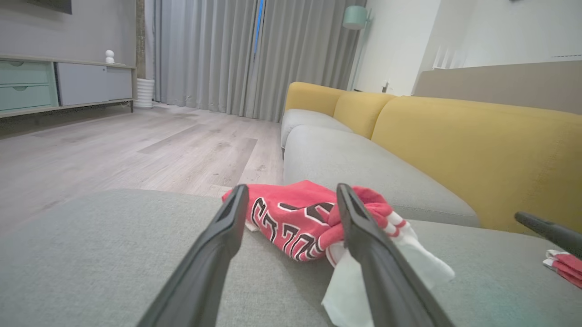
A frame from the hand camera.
In the depth comparison of the spot at <274, 15> and the spot at <48, 113>, the closer one is the spot at <48, 113>.
The spot at <283, 281> appears at a camera distance of 0.25 meters.
In this image, the spot at <275, 37> is behind the spot at <279, 201> by roughly 2.82 meters.
Of the spot at <293, 80> and the spot at <287, 106>, the one farther from the camera is the spot at <293, 80>.
